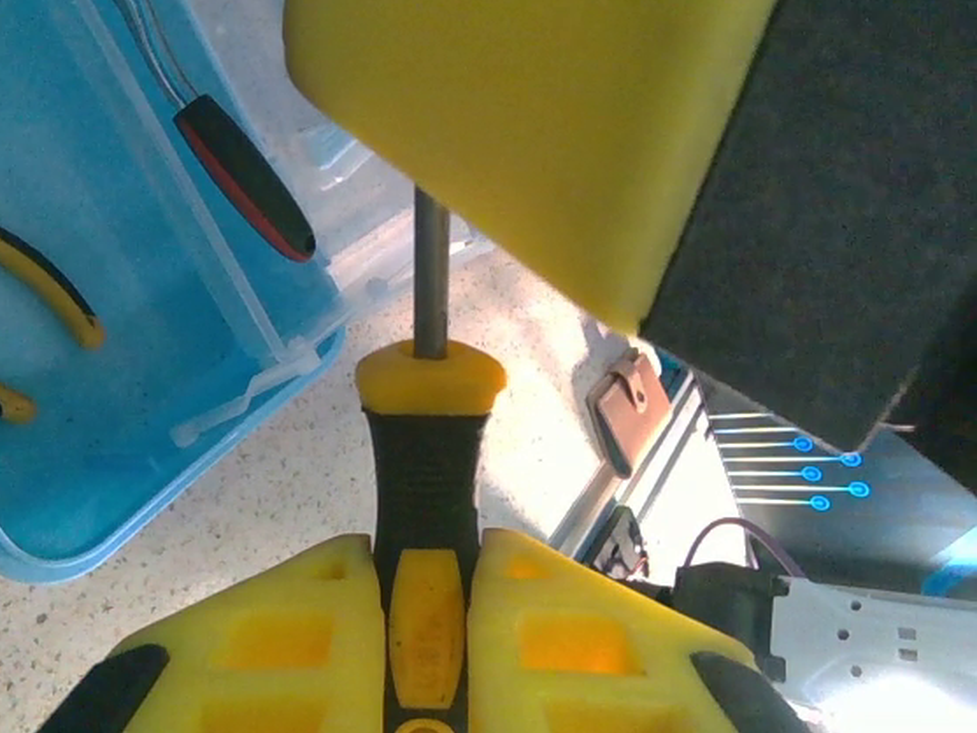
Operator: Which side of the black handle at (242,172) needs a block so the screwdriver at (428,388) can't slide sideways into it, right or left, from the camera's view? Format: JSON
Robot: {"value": "right"}
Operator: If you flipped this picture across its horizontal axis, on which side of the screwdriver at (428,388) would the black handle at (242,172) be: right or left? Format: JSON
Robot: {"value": "left"}
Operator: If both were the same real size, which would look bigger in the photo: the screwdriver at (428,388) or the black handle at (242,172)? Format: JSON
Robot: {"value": "the screwdriver"}
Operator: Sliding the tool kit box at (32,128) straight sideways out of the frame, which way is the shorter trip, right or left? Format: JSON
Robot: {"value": "left"}
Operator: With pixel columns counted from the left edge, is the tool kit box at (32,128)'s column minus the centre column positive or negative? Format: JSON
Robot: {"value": "negative"}
